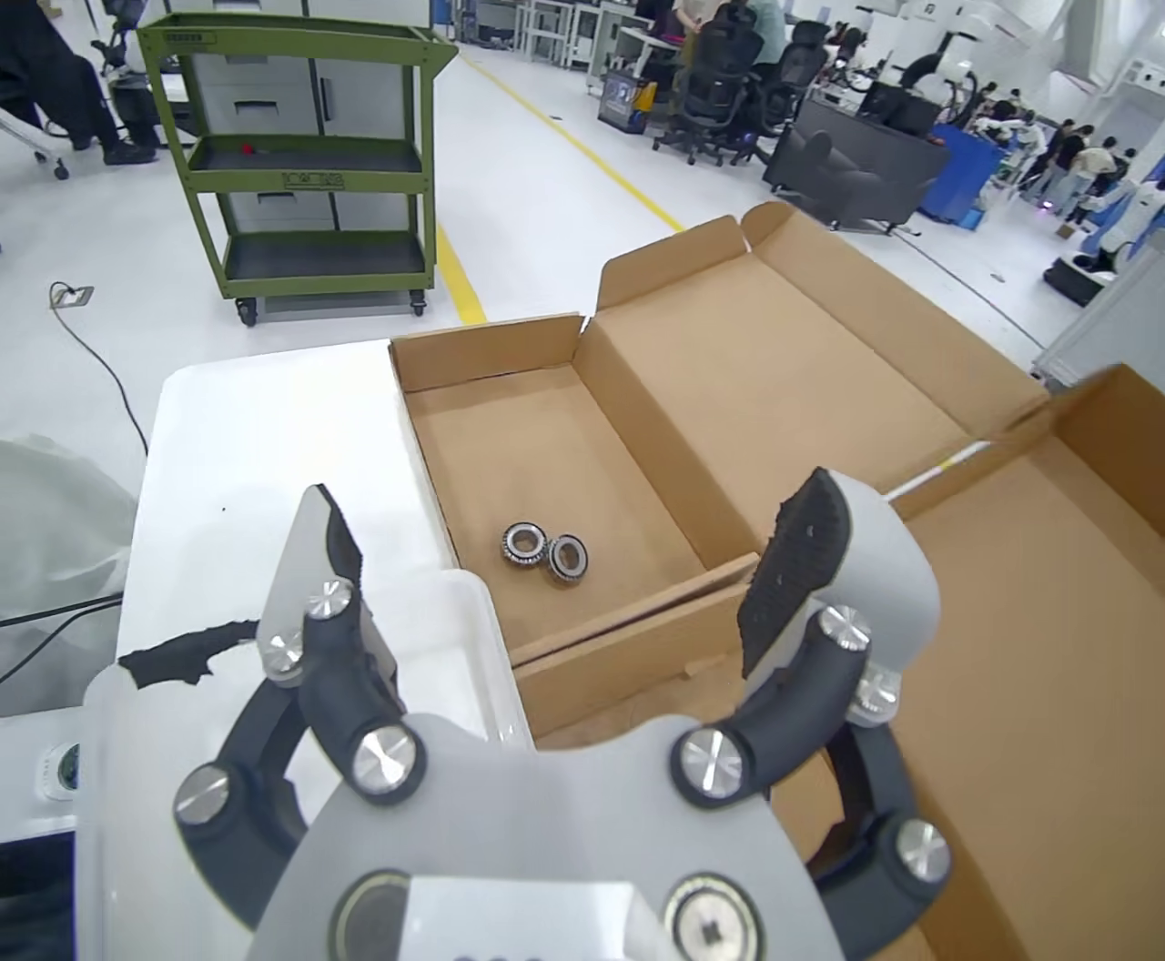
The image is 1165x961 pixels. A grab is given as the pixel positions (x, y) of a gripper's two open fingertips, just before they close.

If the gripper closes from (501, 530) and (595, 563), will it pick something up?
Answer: Yes

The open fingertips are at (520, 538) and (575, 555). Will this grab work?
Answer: No

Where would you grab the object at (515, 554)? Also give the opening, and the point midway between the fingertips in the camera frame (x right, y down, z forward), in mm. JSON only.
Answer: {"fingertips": [[530, 583], [556, 529]], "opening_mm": 53, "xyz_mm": [-19, 77, 355]}

